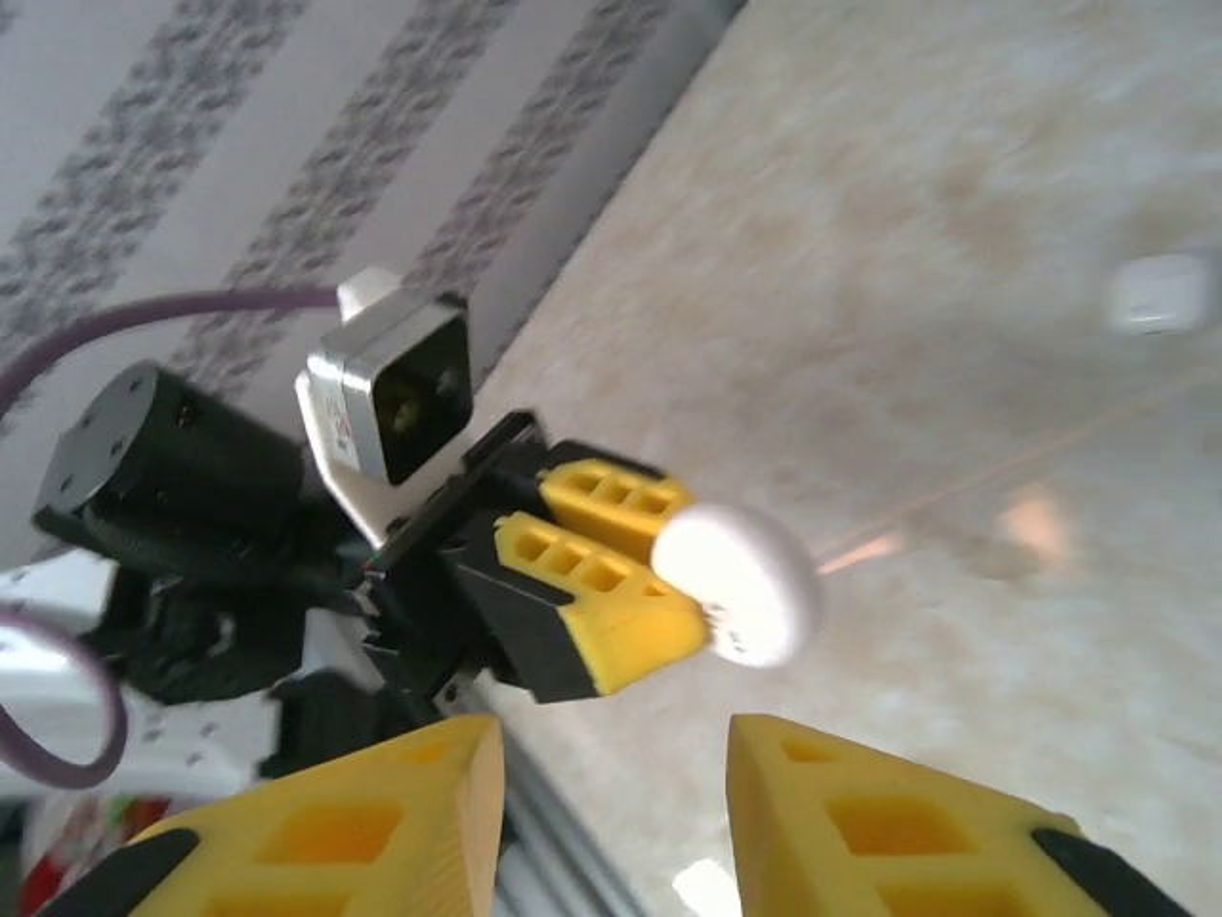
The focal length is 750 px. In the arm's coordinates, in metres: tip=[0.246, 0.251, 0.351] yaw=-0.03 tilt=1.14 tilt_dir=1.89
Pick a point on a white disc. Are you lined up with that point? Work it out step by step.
White disc: at (732, 558)
Spot straight below the gripper: (1080, 887)
Gap right in the image ≈ -0.020 m
Gap up in the image ≈ 0.062 m
Image right, in the arm's axes = (cos(yaw), sin(yaw)) = (cos(-0.03), sin(-0.03)) = (1.000, -0.030)
Image up, in the arm's axes = (-sin(yaw), cos(yaw)) = (0.030, 1.000)
Move = gap right · image right + gap up · image up = -0.020 · (1.000, -0.030) + 0.062 · (0.030, 1.000) = (-0.018, 0.063) m
Target = tip + move = (0.246, 0.251) + (-0.018, 0.063) = (0.228, 0.314) m
Length of the move = √((-0.018)² + 0.063²) = 0.066 m
Lined up (within 0.02 m)? 0.066 ≥ 0.02, so no
